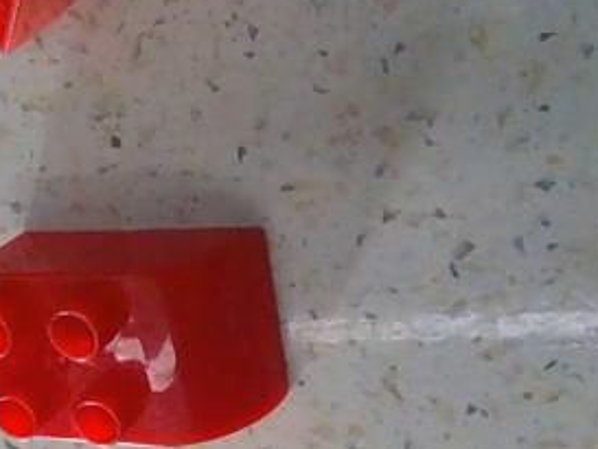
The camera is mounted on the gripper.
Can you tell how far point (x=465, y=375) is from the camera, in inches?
5.5 inches
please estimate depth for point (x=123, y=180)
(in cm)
14.6 centimeters
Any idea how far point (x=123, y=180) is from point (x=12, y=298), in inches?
1.1 inches
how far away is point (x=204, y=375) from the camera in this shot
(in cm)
13.6 centimeters
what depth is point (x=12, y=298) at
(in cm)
13.5 centimeters
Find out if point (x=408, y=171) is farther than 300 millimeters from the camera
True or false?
False
